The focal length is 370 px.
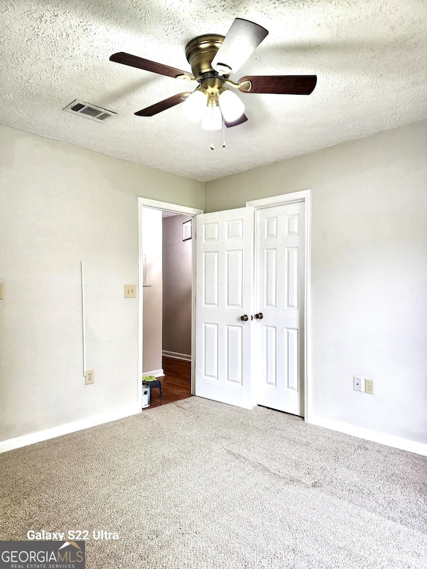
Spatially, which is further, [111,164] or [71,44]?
[111,164]

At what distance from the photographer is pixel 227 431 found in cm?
308

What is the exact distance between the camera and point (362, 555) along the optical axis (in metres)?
1.68

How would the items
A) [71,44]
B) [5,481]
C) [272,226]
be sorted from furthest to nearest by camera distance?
[272,226], [5,481], [71,44]

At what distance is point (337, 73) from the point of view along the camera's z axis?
205cm

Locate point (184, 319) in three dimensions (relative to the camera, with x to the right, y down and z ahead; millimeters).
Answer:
(-493, 601, 6305)

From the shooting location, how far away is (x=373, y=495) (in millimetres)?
2164

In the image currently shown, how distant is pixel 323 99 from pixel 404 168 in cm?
90

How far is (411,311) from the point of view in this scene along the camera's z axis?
2715 mm

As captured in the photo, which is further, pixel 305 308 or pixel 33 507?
pixel 305 308

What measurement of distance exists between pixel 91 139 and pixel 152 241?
91.3 inches

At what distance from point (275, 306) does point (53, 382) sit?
81.8 inches

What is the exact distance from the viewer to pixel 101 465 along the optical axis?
251 cm

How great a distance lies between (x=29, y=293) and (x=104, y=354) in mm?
853

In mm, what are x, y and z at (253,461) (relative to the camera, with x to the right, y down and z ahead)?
(274, 1224, 2559)

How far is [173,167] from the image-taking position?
12.2 ft

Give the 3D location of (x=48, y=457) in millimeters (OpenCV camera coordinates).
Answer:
(-1168, 1227, 2625)

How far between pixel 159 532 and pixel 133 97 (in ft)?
8.04

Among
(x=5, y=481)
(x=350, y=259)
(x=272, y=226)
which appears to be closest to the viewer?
(x=5, y=481)

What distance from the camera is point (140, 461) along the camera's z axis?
256cm

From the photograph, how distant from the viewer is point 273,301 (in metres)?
3.64

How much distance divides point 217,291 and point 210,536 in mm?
2429

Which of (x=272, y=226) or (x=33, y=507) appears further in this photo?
(x=272, y=226)
